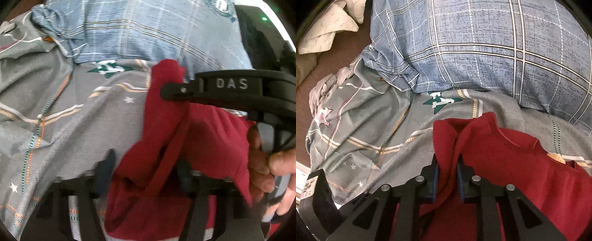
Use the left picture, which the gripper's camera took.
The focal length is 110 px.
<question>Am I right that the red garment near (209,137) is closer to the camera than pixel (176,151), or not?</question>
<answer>Nope</answer>
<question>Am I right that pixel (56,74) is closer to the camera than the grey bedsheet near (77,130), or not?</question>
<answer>Nope</answer>
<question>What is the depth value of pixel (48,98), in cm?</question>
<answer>Looks like 14.3 centimeters.</answer>
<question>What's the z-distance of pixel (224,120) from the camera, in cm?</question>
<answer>That's 18.8 centimeters.</answer>
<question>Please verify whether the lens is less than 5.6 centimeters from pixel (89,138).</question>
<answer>Nope</answer>
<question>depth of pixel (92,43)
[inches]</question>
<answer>Looks like 8.4 inches.</answer>
